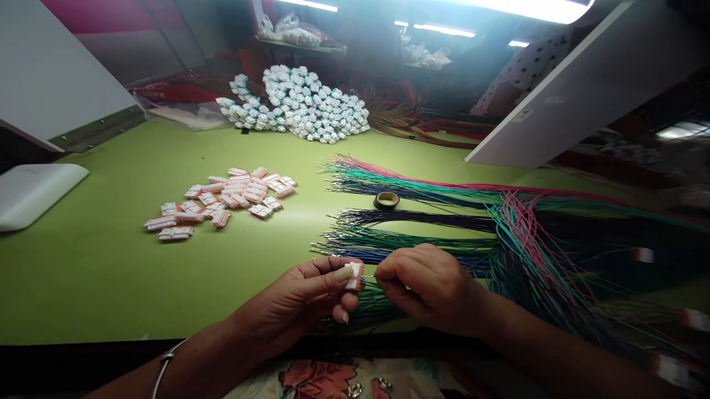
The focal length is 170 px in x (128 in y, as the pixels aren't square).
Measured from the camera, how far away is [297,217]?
0.296 metres

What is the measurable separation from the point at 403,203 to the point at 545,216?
1.025 ft

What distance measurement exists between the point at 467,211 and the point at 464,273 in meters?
0.232

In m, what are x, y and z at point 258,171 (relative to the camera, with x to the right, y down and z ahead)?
(-0.199, -0.078, 0.335)

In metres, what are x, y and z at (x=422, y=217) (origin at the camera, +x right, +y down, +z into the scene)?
(0.116, 0.039, 0.326)

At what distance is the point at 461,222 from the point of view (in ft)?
1.084

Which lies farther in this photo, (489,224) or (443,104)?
(443,104)

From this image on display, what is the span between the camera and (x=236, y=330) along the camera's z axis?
139 millimetres

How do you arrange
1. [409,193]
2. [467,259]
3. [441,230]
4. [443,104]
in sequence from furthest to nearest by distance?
[443,104], [409,193], [441,230], [467,259]

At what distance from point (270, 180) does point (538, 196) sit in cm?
58.8

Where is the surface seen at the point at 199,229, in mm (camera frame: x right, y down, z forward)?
(-240, 55, 257)

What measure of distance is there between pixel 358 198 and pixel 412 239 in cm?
14.3

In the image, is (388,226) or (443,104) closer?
(388,226)

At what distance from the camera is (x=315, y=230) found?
0.281 m

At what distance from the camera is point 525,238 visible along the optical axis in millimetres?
297

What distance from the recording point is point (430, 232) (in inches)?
12.07

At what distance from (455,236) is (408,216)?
3.63 inches

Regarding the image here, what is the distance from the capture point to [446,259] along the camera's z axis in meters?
0.167

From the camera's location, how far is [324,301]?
0.188 meters

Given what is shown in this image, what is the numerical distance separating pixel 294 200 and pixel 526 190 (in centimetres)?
54.8

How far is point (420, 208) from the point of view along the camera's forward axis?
34.1 cm

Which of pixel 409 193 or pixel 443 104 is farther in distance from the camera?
pixel 443 104

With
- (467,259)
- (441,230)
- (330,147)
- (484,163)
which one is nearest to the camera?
(467,259)
